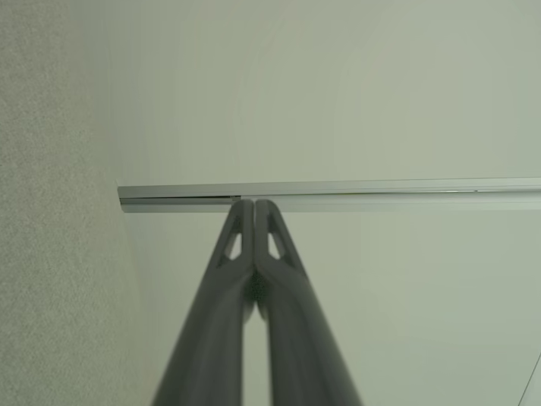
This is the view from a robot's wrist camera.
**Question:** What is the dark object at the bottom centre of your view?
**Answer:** Your gripper's fingers

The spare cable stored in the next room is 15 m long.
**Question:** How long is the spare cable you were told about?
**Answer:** 15 m

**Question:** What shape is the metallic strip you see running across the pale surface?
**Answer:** It is long, straight and narrow, like a thin bar.

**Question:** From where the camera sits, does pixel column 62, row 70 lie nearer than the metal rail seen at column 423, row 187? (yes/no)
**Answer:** Yes

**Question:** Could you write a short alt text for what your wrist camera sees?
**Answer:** Dark gripper fingers in front of a pale, smooth surface crossed by a metallic strip, with a textured grey area at the left.

